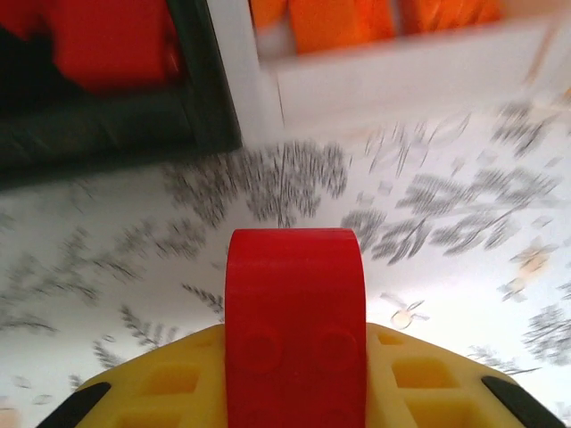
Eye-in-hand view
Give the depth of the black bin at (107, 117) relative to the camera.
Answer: Approx. 0.114 meters.
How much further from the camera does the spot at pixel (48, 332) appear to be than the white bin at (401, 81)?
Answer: Approx. 0.040 meters.
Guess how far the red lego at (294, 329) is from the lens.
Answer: Approx. 0.076 meters.
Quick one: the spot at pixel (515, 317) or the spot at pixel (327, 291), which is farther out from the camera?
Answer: The spot at pixel (515, 317).
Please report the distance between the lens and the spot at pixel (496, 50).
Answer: Approx. 0.112 meters.
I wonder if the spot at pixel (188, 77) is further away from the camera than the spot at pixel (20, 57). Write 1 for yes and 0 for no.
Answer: 0
